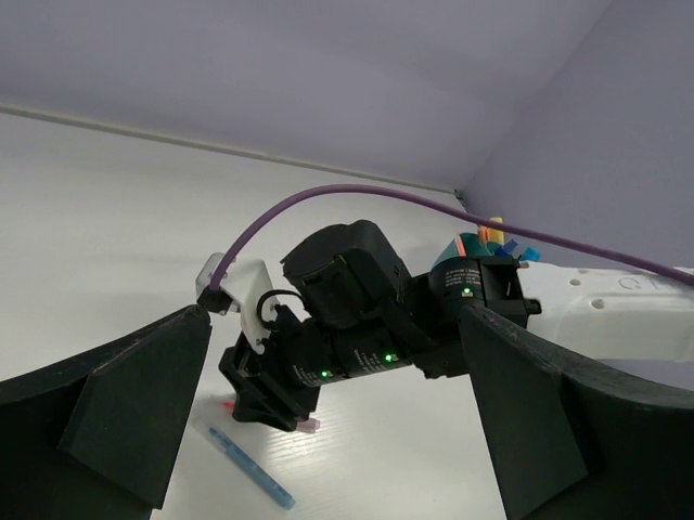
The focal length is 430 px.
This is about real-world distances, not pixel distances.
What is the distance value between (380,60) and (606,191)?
0.513 meters

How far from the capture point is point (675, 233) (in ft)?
2.427

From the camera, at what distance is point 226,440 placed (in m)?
0.405

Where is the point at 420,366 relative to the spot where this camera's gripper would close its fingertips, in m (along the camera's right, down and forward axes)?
(0.055, 0.055, 0.150)

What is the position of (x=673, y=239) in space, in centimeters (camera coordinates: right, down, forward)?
(57.2, -4.6, 74.1)

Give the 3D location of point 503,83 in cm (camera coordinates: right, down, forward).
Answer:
(33.0, -39.1, 90.4)

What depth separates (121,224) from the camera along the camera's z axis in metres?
0.525

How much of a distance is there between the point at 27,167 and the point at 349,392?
1.585 feet

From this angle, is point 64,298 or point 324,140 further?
point 324,140

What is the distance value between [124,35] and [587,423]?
0.716m

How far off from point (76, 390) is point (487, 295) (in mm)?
254

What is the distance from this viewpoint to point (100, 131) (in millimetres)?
625

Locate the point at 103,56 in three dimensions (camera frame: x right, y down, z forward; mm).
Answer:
(-351, -298, 597)

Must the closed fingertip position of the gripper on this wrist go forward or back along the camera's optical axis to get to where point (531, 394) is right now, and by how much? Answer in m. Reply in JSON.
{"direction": "back", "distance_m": 0.056}

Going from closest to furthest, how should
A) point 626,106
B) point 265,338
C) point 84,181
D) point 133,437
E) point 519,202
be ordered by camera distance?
1. point 133,437
2. point 265,338
3. point 84,181
4. point 626,106
5. point 519,202

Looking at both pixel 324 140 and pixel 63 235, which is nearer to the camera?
pixel 63 235

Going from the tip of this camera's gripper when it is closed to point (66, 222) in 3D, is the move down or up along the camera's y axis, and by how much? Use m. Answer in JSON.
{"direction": "up", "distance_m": 0.067}

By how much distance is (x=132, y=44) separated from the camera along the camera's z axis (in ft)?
1.964

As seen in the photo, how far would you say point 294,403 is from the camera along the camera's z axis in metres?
0.356

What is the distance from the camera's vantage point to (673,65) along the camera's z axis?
749mm

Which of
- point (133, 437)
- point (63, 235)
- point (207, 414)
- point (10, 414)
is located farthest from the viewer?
point (63, 235)

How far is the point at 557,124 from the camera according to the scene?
3.030 feet

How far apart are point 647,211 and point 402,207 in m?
0.456

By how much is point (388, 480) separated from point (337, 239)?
308 mm

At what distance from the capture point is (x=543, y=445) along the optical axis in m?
0.088

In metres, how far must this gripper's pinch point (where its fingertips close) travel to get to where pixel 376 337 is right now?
0.164

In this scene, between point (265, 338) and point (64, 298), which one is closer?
point (265, 338)
